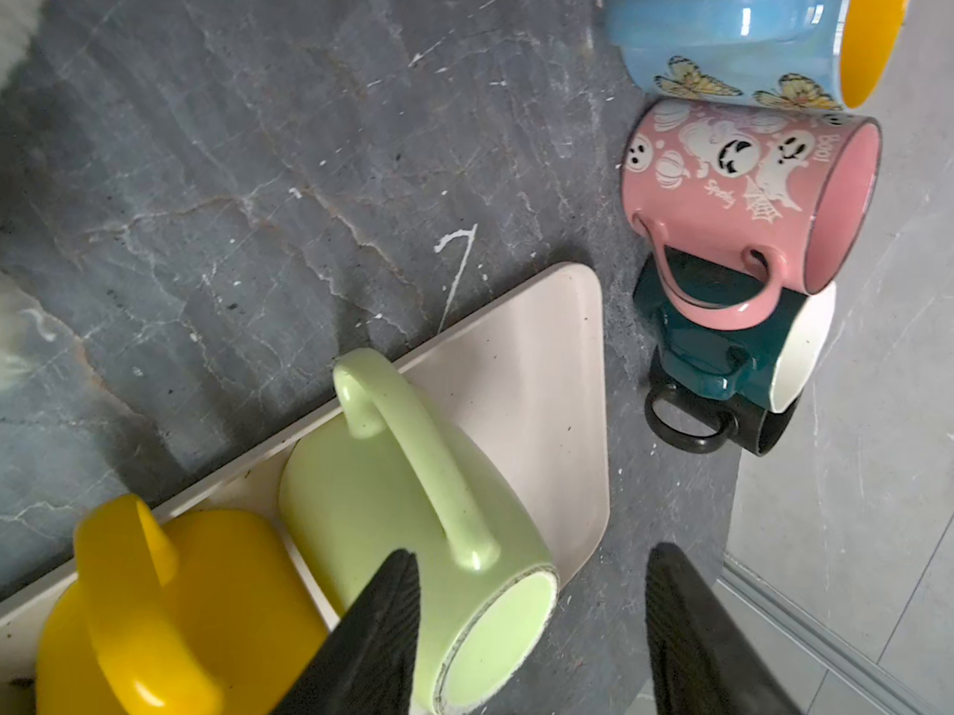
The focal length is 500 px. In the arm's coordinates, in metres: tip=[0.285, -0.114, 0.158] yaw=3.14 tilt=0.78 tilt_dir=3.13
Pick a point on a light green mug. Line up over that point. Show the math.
Light green mug: pixel (408, 493)
Spot straight below the gripper: (251, 307)
Offset right in the picture ≈ 0.018 m
Offset up in the picture ≈ -0.052 m
Picture right, in the arm's axes = (cos(yaw), sin(yaw)) = (cos(3.14), sin(3.14)) = (-1.000, 0.002)
Picture up, in the arm's axes = (-sin(yaw), cos(yaw)) = (-0.002, -1.000)
Move = offset right * picture right + offset up * picture up = 0.018 * (-1.000, 0.002) + (-0.052) * (-0.002, -1.000) = (-0.018, 0.052) m
Target = tip + move = (0.285, -0.114) + (-0.018, 0.052) = (0.267, -0.062) m
Distance to move = sqrt((-0.018)^2 + 0.052^2) = 0.055 m
Lined up before moving (within 0.02 m)? 0.055 >= 0.02, so no
